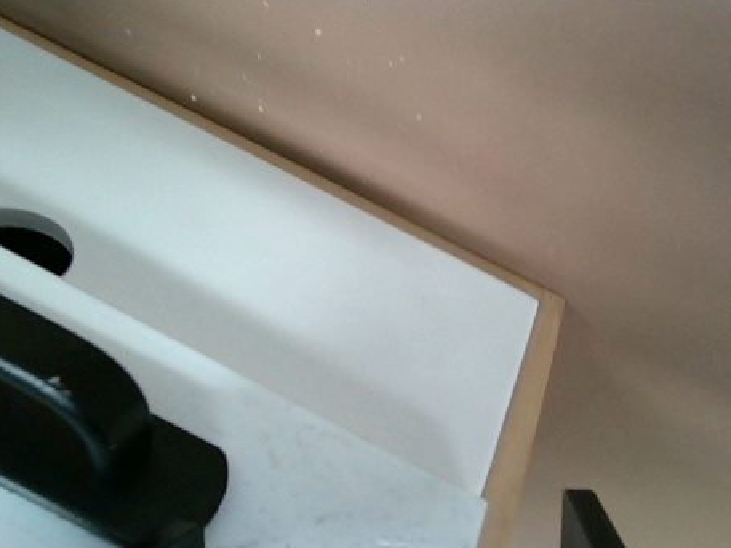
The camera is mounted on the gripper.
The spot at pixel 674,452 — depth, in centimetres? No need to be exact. 28 centimetres.
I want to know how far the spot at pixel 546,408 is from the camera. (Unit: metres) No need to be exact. 0.29 metres.
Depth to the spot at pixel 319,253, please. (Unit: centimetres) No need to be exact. 23 centimetres.
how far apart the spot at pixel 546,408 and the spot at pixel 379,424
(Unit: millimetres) 134 millimetres.
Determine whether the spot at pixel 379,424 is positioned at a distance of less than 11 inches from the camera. Yes.
